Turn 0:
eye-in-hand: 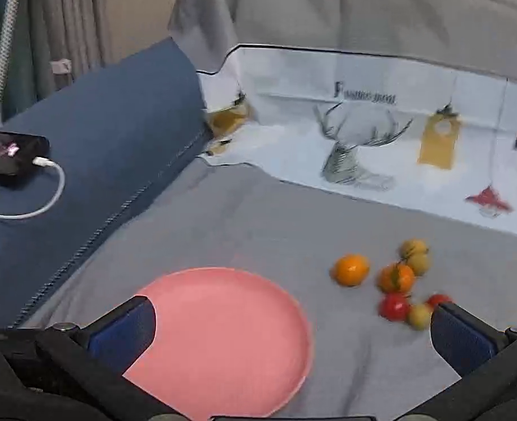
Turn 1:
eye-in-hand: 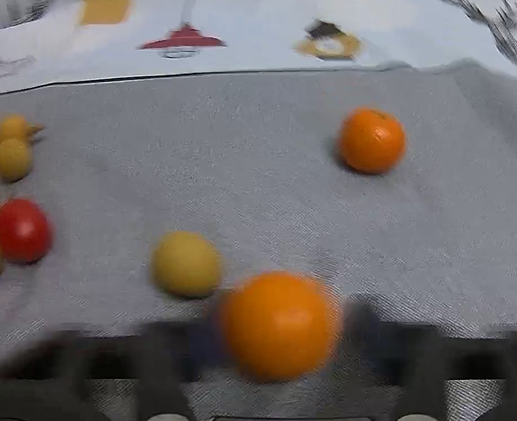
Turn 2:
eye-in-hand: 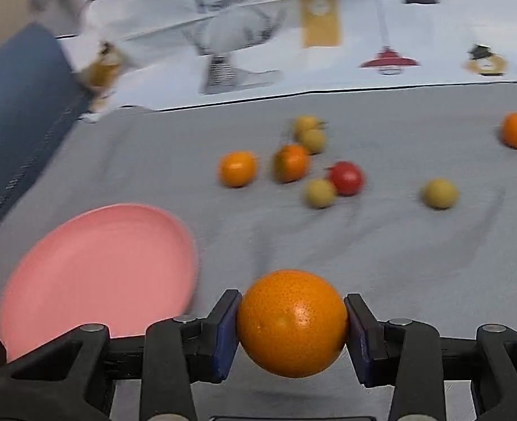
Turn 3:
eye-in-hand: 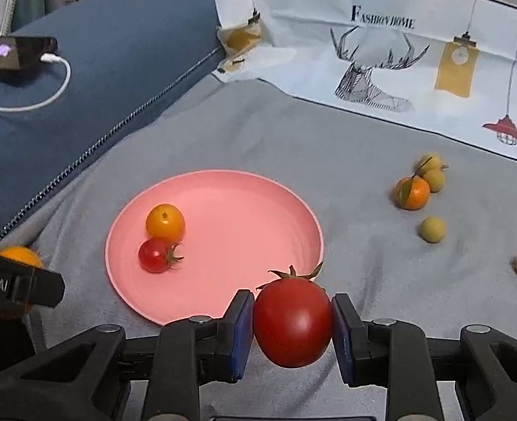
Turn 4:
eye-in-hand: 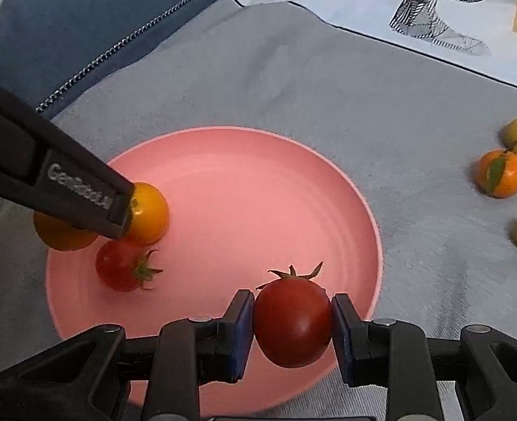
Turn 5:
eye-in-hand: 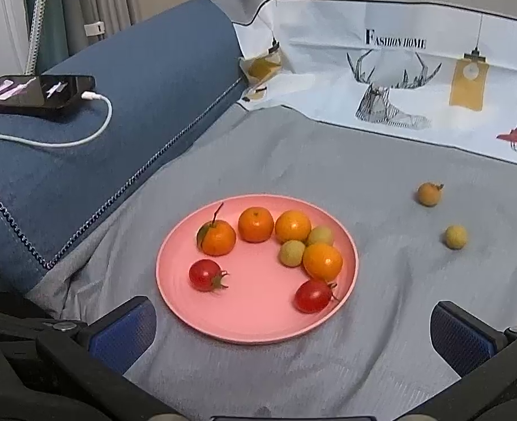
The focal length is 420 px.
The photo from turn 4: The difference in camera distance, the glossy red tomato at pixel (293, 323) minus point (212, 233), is -14.3 cm.
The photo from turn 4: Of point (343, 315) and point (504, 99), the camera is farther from point (504, 99).
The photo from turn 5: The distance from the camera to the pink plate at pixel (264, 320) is 38.3 cm.
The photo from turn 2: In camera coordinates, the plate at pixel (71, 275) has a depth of 38.2 cm.
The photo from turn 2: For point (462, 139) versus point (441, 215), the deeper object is point (462, 139).
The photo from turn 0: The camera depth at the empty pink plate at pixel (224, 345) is 41.5 cm.
